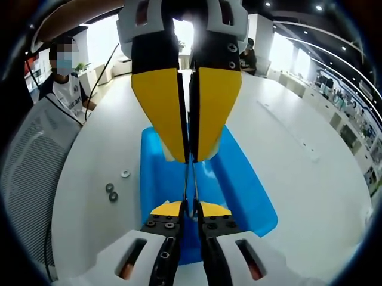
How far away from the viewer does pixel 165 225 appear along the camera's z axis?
2.59 inches

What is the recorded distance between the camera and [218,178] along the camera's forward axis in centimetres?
17.5

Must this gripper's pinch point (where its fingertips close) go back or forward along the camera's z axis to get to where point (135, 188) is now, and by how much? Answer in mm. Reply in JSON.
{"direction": "forward", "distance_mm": 32}

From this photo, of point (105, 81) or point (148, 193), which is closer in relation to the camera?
point (148, 193)

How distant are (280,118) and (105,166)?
18.44 inches

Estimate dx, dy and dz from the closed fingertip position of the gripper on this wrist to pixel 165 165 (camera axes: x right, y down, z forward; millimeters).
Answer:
(-45, -31, 61)

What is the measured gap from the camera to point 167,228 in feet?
0.211

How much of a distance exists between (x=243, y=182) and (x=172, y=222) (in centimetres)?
10.2

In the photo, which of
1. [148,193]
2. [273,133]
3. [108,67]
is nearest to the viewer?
[148,193]

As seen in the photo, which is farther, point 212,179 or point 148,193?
point 212,179

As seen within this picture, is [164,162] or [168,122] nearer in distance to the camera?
[168,122]

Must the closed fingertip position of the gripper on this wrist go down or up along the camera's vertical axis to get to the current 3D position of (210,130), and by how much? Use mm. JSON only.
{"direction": "up", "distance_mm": 69}

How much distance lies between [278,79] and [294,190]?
3.090 meters

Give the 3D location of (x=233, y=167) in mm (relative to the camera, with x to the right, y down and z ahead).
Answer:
(55, 29, 162)

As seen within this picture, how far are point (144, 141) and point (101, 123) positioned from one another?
0.213 meters

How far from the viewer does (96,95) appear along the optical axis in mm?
2260

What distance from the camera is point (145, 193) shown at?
10.8 cm

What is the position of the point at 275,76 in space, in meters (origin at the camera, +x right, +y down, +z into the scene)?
(1.915, -1.610, 2.133)

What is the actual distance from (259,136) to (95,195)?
33.3 cm

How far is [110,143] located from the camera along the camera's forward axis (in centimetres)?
21.8

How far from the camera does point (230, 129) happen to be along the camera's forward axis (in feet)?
0.867

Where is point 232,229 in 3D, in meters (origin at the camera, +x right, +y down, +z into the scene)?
(0.025, 0.051, 0.062)

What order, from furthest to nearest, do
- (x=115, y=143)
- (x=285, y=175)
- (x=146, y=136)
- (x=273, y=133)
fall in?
(x=273, y=133), (x=115, y=143), (x=285, y=175), (x=146, y=136)

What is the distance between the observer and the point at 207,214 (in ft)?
0.266

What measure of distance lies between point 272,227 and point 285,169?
0.153 m

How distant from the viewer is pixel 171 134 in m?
0.058

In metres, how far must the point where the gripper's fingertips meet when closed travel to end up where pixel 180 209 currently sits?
0.042
